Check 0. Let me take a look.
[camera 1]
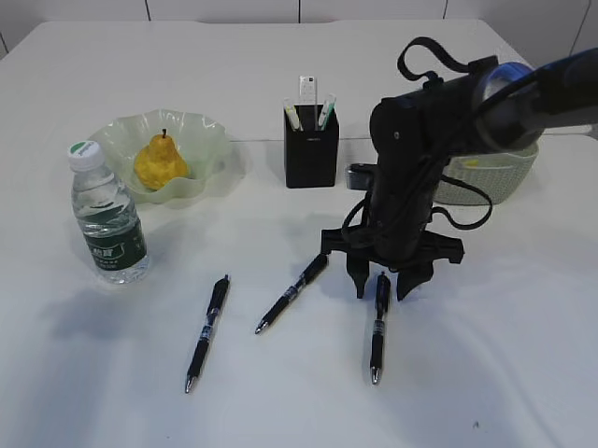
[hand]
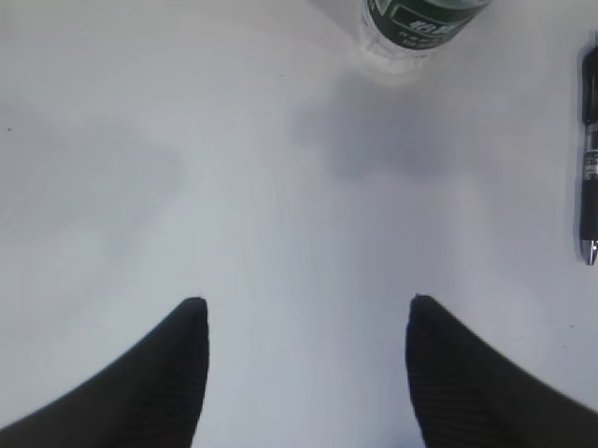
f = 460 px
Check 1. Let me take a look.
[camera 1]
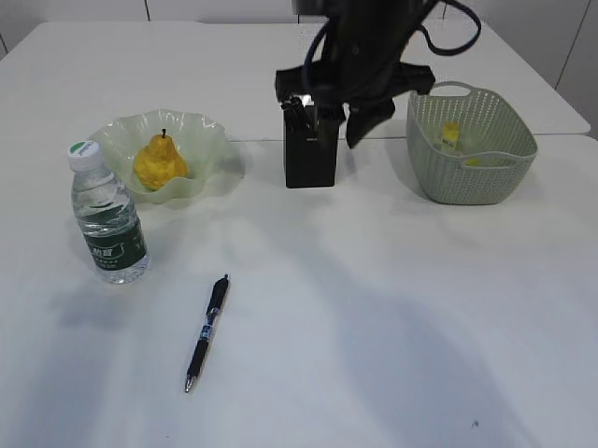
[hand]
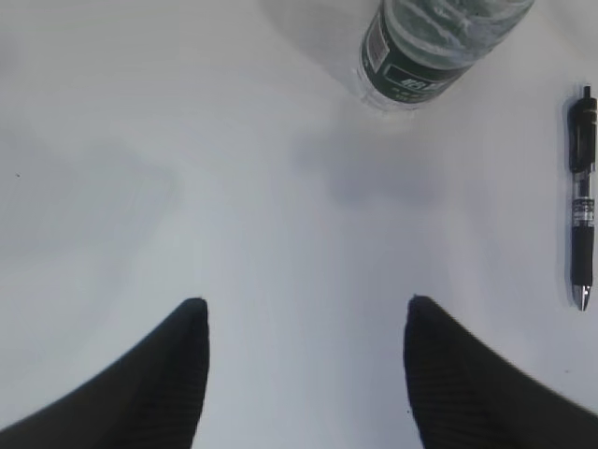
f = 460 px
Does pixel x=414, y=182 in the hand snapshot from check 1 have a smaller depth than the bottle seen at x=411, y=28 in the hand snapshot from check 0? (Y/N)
N

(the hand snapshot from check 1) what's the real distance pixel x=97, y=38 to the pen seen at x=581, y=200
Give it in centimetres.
31.4

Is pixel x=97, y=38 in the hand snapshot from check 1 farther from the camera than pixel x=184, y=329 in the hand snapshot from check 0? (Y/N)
Y

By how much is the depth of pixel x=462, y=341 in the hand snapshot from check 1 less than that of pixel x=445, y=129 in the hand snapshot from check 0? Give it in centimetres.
18.3

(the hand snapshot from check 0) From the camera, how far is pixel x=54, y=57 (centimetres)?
26.2

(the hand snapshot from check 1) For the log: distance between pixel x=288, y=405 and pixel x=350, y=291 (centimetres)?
7.6

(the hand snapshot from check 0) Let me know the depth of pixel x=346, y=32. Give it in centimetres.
27.2

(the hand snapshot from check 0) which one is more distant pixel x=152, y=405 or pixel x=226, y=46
pixel x=226, y=46

